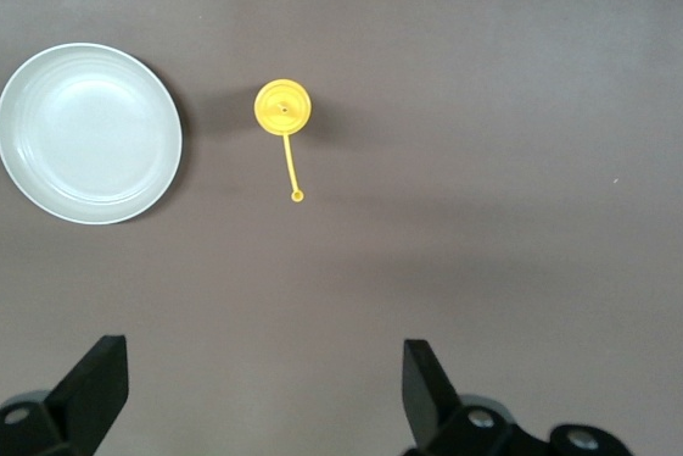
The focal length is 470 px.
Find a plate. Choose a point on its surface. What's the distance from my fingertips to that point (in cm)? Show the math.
Where the fingertips would meet: at (268, 349), depth ≈ 16.4 cm
Plate: at (87, 127), depth ≈ 52.8 cm
Ahead = object depth - fingertip depth = 52.8 - 16.4 = 36.4 cm
Right of the fingertips ≈ -22.9 cm
Down from the fingertips ≈ -11.6 cm
Distance = √(ahead² + right² + down²) = √(36.4² + (-22.9)² + (-11.6)²) = 44.5 cm
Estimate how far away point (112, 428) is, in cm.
60.9
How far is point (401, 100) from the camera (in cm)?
54.4
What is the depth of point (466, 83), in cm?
54.4
